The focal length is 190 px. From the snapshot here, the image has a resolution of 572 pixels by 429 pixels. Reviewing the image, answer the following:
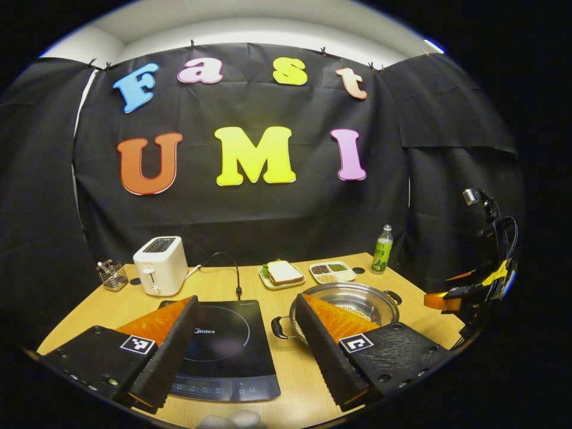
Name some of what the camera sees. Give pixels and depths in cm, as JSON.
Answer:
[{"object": "wooden table", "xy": [222, 286], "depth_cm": 54.2}, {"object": "flat black induction cooktop", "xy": [229, 345], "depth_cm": 26.2}, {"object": "round steel pot", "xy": [354, 303], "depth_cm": 41.0}]

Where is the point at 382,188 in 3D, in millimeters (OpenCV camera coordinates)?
(517, -152, 910)

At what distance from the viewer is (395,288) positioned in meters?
0.50

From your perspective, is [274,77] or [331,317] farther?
[274,77]

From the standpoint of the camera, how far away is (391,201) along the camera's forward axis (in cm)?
91.7

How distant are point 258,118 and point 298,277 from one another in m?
0.73

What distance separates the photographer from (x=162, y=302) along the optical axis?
14.00 inches

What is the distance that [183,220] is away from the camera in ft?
2.24

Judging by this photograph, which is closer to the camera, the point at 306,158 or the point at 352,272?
the point at 352,272

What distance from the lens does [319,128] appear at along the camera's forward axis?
0.80m

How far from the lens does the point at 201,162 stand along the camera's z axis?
2.230 feet

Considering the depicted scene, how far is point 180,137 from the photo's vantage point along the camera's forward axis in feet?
2.07

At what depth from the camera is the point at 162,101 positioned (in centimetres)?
56.3

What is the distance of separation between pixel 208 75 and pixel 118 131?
20.16 inches

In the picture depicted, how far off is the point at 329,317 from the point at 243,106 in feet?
2.86

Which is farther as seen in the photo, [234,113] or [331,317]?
[234,113]

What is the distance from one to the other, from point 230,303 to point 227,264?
0.35 meters

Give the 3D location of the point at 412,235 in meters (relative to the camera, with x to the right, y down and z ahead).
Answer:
(0.710, 0.125, 0.889)
